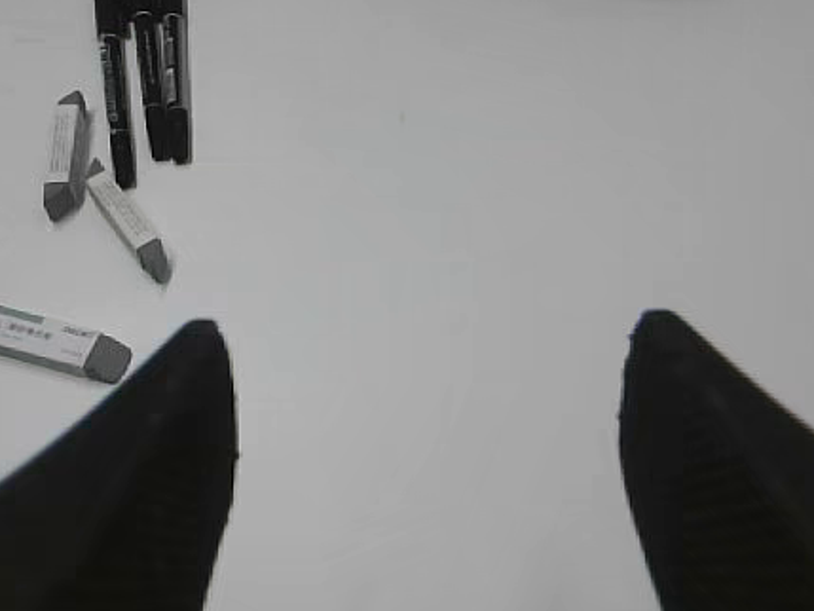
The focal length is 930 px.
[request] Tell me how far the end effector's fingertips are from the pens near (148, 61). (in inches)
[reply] That's about 14.2 in.
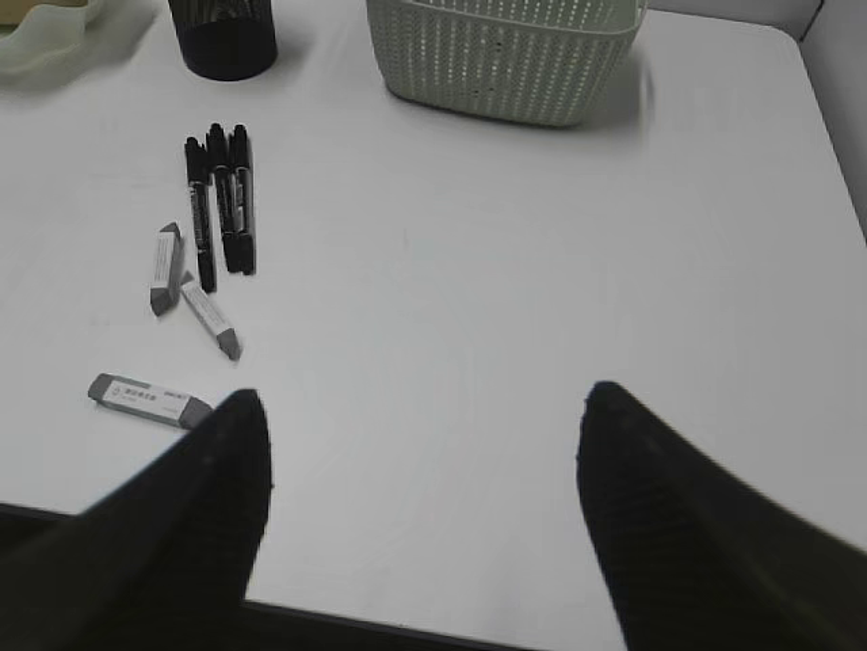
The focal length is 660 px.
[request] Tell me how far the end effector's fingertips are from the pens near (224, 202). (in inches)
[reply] That's about 14.2 in.
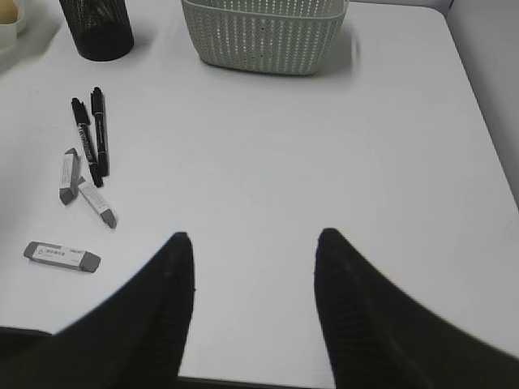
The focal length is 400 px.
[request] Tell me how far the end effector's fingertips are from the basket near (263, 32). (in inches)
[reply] That's about 15.6 in.
